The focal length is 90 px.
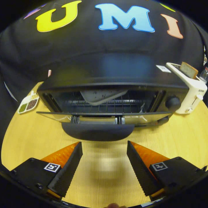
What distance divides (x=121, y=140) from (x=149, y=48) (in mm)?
657

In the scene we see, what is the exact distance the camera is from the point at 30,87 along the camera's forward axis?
1.658 ft

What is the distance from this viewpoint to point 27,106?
1.131 ft

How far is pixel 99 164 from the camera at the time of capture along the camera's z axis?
18.3 cm

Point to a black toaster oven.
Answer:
[115, 72]

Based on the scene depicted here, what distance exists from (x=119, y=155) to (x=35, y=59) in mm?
777

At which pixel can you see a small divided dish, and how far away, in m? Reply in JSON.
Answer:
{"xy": [28, 104], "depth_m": 0.356}

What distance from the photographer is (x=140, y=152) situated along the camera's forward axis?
0.10 m

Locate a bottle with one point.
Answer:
(204, 74)

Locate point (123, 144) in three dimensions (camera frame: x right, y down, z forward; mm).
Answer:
(53, 125, 226)

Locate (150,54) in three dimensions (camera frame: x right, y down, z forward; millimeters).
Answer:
(324, -402, 501)

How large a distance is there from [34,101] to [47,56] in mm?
365

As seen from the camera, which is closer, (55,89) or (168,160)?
(168,160)

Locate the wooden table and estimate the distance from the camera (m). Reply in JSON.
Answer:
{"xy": [179, 141], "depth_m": 0.197}

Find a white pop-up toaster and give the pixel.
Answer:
(191,89)

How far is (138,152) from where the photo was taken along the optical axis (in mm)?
102

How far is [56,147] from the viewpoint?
217mm

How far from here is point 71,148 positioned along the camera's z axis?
116 mm

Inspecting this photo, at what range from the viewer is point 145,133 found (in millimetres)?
248

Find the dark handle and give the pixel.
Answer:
[97,132]

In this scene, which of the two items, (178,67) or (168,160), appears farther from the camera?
(178,67)

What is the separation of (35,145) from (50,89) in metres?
0.23
